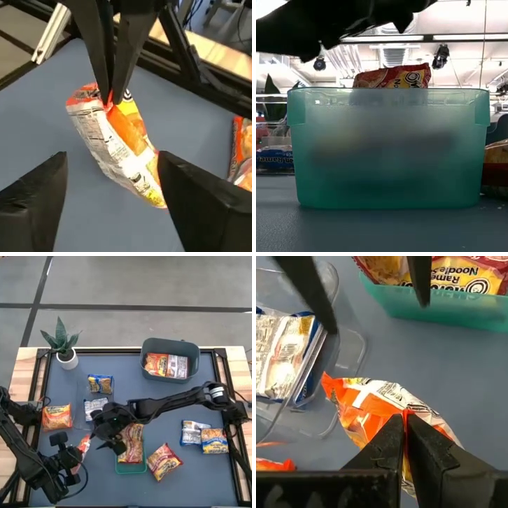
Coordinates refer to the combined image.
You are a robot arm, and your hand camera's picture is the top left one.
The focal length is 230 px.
Q1. How far off are the gripper fingertips from the barcode near [119, 146]?
A1. 49 millimeters

